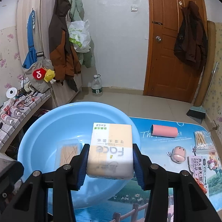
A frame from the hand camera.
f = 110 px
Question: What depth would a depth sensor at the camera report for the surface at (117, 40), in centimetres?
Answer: It's about 119.7 cm away.

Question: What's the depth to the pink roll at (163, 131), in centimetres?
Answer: 29.1 cm or so.

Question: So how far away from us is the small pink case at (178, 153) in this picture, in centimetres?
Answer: Around 22.0 cm.

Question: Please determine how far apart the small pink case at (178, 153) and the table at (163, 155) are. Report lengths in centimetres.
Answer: Looks like 4.1 cm.

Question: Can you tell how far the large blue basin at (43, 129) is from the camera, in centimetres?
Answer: Maybe 23.5 cm.

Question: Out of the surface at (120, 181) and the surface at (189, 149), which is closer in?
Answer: Pretty sure it's the surface at (120, 181).

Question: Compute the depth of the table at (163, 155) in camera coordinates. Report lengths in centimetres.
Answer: Roughly 24.7 cm.

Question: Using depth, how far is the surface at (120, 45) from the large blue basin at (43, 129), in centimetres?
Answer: It comes to 139.6 cm.

